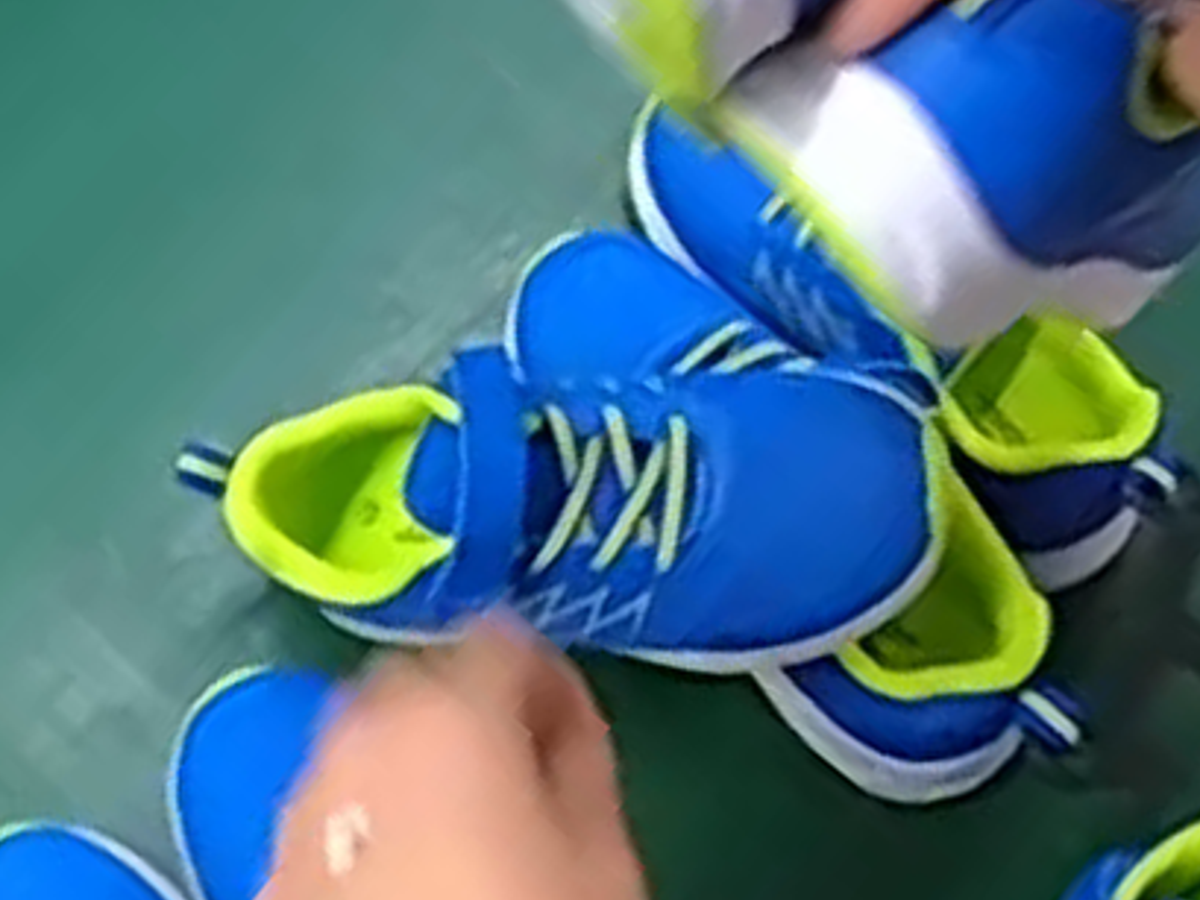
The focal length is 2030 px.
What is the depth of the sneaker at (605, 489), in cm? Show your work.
Edge pixels: (182, 480), (941, 504)
True size parallel to the image plane ≈ 21.2 cm
Size in the image = sqrt((941 - 182)^2 + (504 - 480)^2) = 759 px
Depth = focal length * true size / size in the image = 2030 * 21.2 / 759 = 56.7 cm
